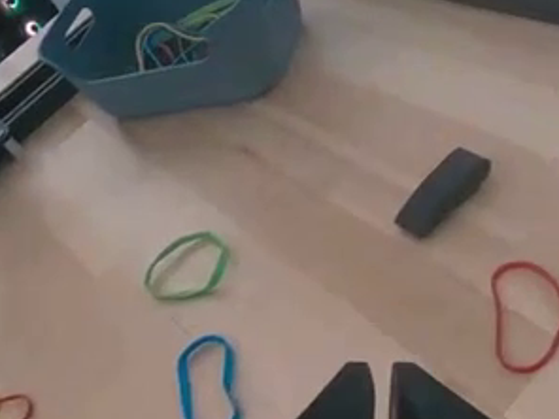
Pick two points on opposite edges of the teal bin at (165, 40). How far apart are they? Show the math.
True size ~ 21.7 cm
Opposite edges: (42, 40), (297, 40)
Size in the image = 297 - 42 = 255 px
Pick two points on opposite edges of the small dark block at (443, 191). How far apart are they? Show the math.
True size ~ 5.7 cm
Opposite edges: (406, 229), (478, 157)
Size in the image = sqrt((478 - 406)**2 + (229 - 157)**2) = 102 px
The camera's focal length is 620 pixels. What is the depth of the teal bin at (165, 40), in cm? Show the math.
Depth = focal length * true size / size in the image = 620 * 21.7 / 255 = 52.8 cm
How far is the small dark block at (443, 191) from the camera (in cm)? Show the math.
Depth = focal length * true size / size in the image = 620 * 5.7 / 102 = 34.6 cm
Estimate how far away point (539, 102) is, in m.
0.38
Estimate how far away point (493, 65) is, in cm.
41.1
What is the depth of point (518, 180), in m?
0.35
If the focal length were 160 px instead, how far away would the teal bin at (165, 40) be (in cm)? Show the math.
Depth = focal length * true size / size in the image = 160 * 21.7 / 255 = 13.6 cm
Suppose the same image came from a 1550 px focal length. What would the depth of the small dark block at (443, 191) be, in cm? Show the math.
Depth = focal length * true size / size in the image = 1550 * 5.7 / 102 = 86.6 cm
